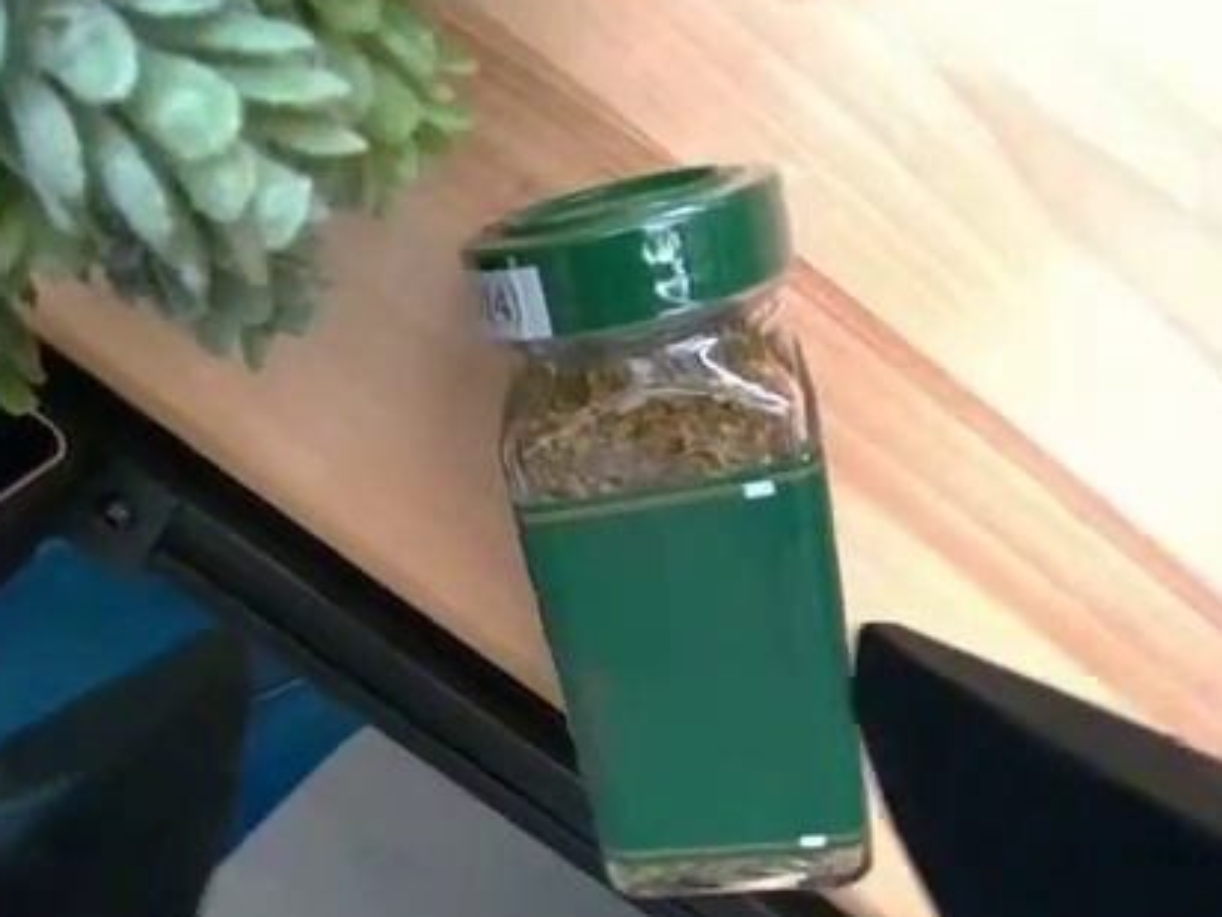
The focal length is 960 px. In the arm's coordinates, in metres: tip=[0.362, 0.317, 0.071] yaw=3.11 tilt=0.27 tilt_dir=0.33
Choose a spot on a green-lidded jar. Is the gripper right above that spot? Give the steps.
Green-lidded jar: pixel (662, 443)
Spot straight below the gripper: (596, 564)
Error right in the picture ≈ 0.006 m
Error up in the picture ≈ 0.017 m
Picture right, in the arm's axes = (cos(yaw), sin(yaw)) = (cos(3.11), sin(3.11)) = (-1.000, 0.032)
Picture up, in the arm's axes = (-sin(yaw), cos(yaw)) = (-0.032, -1.000)
Move = error right × picture right + error up × picture up = 0.006 × (-1.000, 0.032) + 0.017 × (-0.032, -1.000) = (-0.007, -0.017) m
Target = tip + move = (0.362, 0.317) + (-0.007, -0.017) = (0.355, 0.300) m
Distance to move = √((-0.007)² + (-0.017)²) = 0.018 m
Lined up (within 0.02 m)? 0.018 < 0.02, so yes
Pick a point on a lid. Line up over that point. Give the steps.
Lid: pixel (630, 250)
Spot straight below the gripper: (596, 564)
Error right in the picture ≈ 0.001 m
Error up in the picture ≈ 0.041 m
Picture right, in the arm's axes = (cos(yaw), sin(yaw)) = (cos(3.11), sin(3.11)) = (-1.000, 0.032)
Picture up, in the arm's axes = (-sin(yaw), cos(yaw)) = (-0.032, -1.000)
Move = error right × picture right + error up × picture up = 0.001 × (-1.000, 0.032) + 0.041 × (-0.032, -1.000) = (-0.002, -0.041) m
Target = tip + move = (0.362, 0.317) + (-0.002, -0.041) = (0.360, 0.276) m
Distance to move = √((-0.002)² + (-0.041)²) = 0.041 m
Lined up before the move (within 0.02 m)? 0.041 ≥ 0.02, so no
